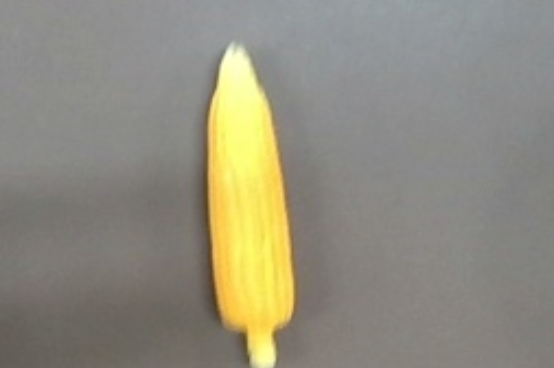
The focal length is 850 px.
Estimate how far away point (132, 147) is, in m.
0.562
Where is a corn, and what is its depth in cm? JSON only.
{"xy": [252, 277], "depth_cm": 53.1}
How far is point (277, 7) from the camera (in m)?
0.548
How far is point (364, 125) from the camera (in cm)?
55.6
